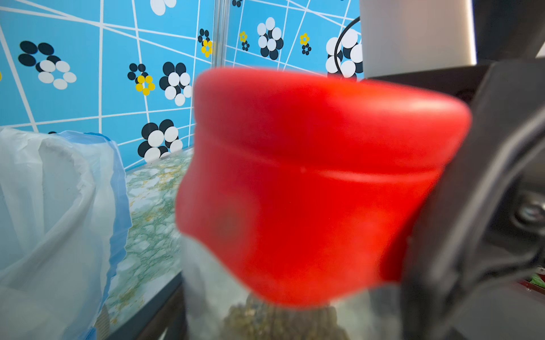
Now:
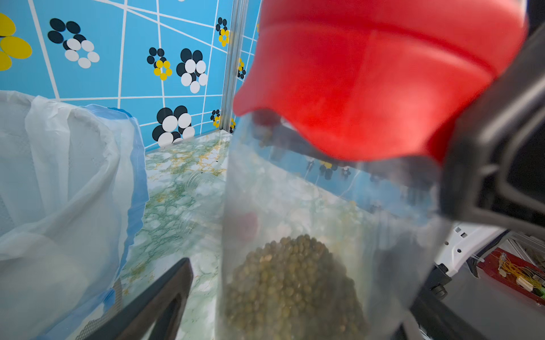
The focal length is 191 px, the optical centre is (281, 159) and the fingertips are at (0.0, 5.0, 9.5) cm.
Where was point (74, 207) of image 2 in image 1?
[43, 250]
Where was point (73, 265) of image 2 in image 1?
[46, 310]
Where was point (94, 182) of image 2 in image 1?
[67, 219]
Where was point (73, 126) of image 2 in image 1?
[45, 157]
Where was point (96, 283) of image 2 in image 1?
[75, 324]
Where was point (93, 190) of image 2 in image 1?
[65, 228]
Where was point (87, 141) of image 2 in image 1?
[61, 171]
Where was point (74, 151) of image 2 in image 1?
[48, 181]
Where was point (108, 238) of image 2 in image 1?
[87, 272]
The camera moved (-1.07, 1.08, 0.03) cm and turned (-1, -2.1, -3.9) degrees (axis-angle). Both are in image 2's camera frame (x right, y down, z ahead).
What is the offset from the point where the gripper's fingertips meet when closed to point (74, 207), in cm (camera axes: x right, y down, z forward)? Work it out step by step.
Same point in image 1: (43, 250)
Lens distortion: small, but non-square pixels can throw off triangulation
Depth: about 12.2 cm
Right of the camera: about -13.3 cm
Down from the camera: about 2.9 cm
Offset = (right, down, depth) - fingertips = (-13.3, 2.9, 12.2) - (0.0, 5.0, 9.5) = (-13.3, -2.1, 2.7) cm
Would closing now pinch that exact spot? no
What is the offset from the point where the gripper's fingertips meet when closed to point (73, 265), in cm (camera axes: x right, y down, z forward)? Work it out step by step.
Same point in image 1: (46, 310)
Lens distortion: small, but non-square pixels can throw off triangulation
Depth: about 12.6 cm
Right of the camera: about -13.7 cm
Down from the camera: about 6.6 cm
Offset = (right, down, depth) - fingertips = (-13.7, 6.6, 12.6) - (0.0, 5.0, 9.5) = (-13.7, 1.6, 3.1) cm
Would closing now pinch that exact spot? no
